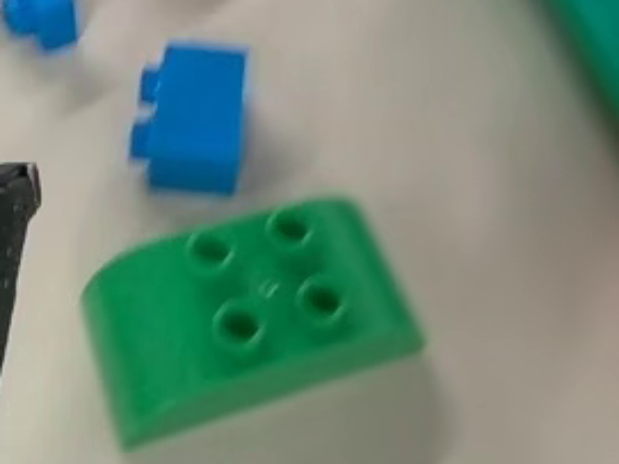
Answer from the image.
the surface at (133, 104) depth value:
0.208 metres.
closer one (the surface at (318, 412), the surface at (181, 44)):
The surface at (318, 412).
real distance the surface at (428, 190) to the surface at (350, 218):
0.027 metres.
dist the surface at (181, 44) to the surface at (94, 330):
0.072 metres.
the surface at (94, 330) or the surface at (428, 190) in front:
The surface at (94, 330).
lens-to-surface at (350, 218) distance:
0.181 metres.
the surface at (318, 412) → the surface at (133, 104) length:
0.084 metres.
